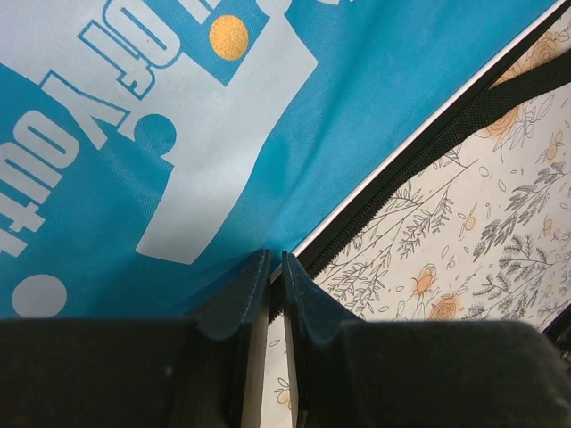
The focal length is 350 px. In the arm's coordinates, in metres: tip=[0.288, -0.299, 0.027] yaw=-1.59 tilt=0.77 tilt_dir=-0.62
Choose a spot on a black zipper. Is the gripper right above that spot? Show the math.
Black zipper: pixel (434, 142)
Spot straight below the gripper: (273, 258)
Gap right in the image ≈ 0.096 m
Gap up in the image ≈ 0.047 m
Image right, in the arm's axes = (cos(yaw), sin(yaw)) = (cos(-1.59), sin(-1.59)) = (-0.019, -1.000)
Image up, in the arm's axes = (-sin(yaw), cos(yaw)) = (1.000, -0.019)
Move = gap right × image right + gap up × image up = 0.096 × (-0.019, -1.000) + 0.047 × (1.000, -0.019) = (0.045, -0.097) m
New position = tip + move = (0.288, -0.299) + (0.045, -0.097) = (0.333, -0.396) m
Distance to move = √(0.045² + (-0.097)²) = 0.107 m
Lined up (within 0.02 m)? 0.107 ≥ 0.02, so no
